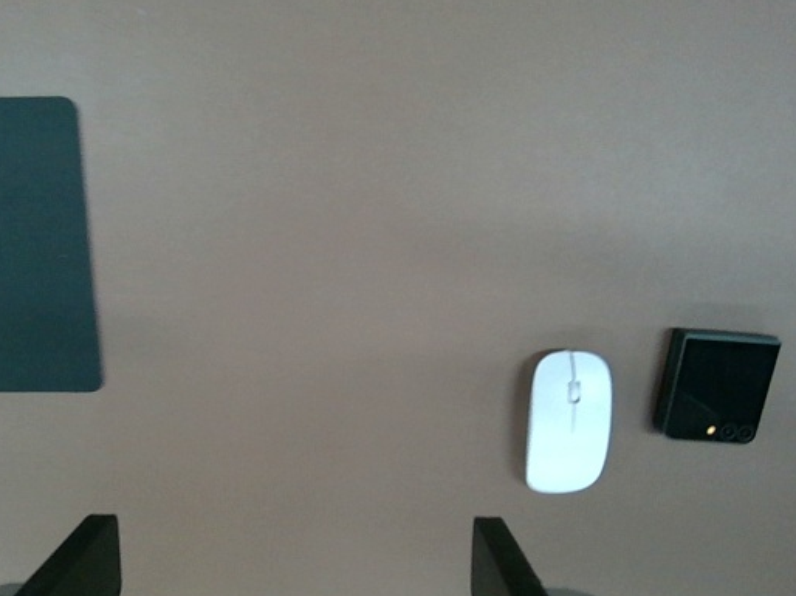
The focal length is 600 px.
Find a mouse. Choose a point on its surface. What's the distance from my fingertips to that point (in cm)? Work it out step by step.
Where the fingertips would meet: pixel (295, 549), depth: about 16.4 cm
Mouse: pixel (570, 384), depth: about 42.9 cm
Forward = object depth - fingertip depth = 42.9 - 16.4 = 26.5 cm
Right of the fingertips: about 18.1 cm
Down from the fingertips: about -1.8 cm
Straight-line distance = sqrt(forward^2 + right^2 + down^2) = sqrt(26.5^2 + 18.1^2 + (-1.8)^2) = 32.1 cm
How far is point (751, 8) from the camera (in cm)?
39.0
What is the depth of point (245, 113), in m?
0.402
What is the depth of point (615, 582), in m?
0.491
